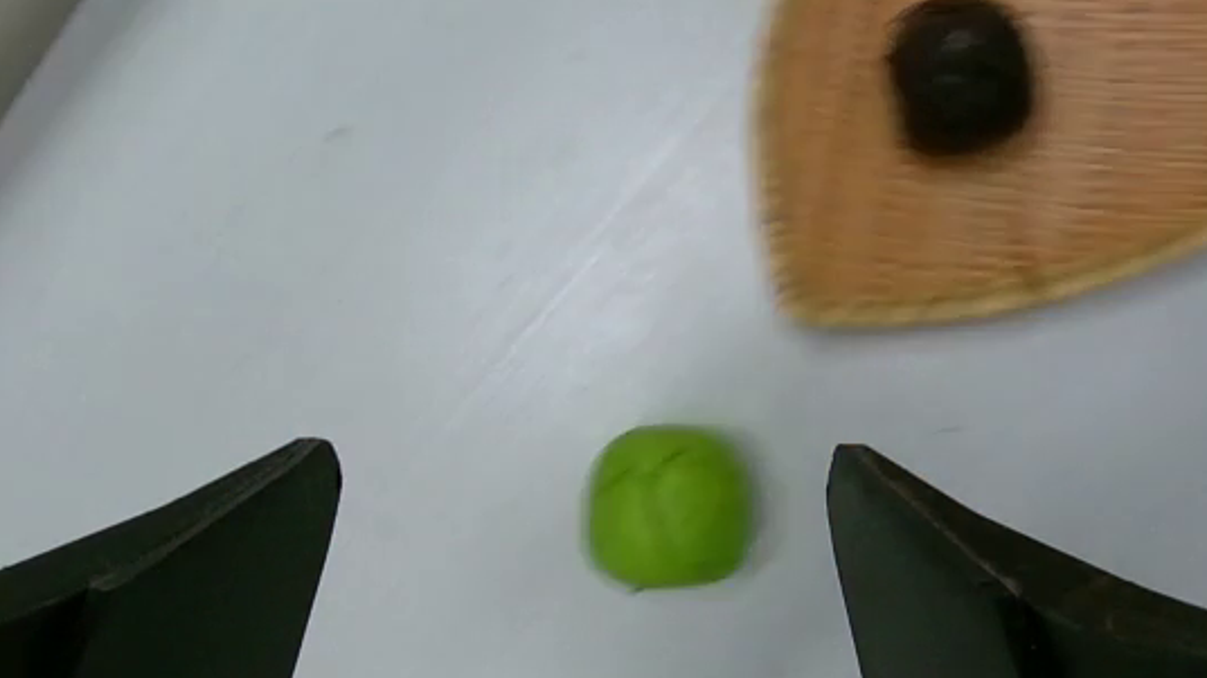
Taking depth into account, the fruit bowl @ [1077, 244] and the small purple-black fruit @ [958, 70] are 8.5 cm apart.
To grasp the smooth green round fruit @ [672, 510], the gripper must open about 6.4 cm.
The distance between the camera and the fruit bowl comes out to 34.2 cm.
